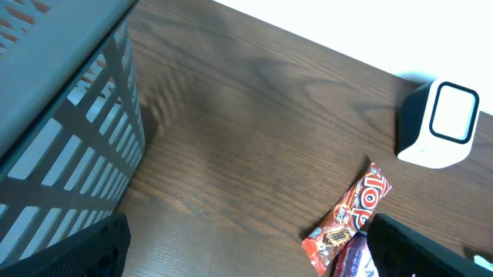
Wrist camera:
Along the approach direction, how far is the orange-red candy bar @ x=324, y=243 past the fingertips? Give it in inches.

6.4 in

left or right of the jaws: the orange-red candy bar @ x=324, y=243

right

